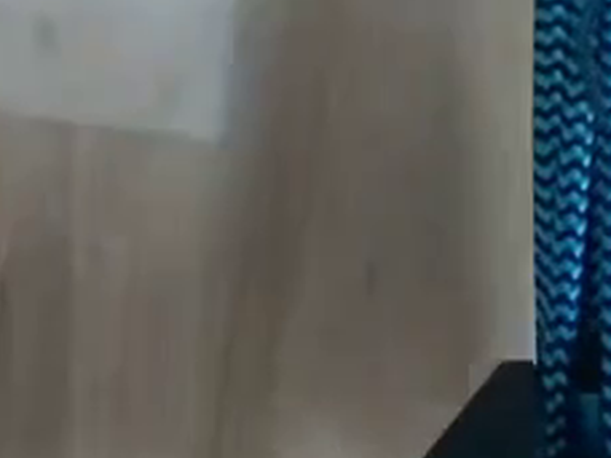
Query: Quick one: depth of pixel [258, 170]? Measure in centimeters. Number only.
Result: 11.1
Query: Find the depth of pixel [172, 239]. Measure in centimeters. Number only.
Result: 10.9
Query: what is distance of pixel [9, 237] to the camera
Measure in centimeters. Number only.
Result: 10.4
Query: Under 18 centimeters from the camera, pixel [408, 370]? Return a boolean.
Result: True
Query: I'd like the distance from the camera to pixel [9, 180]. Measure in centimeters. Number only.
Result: 10.3
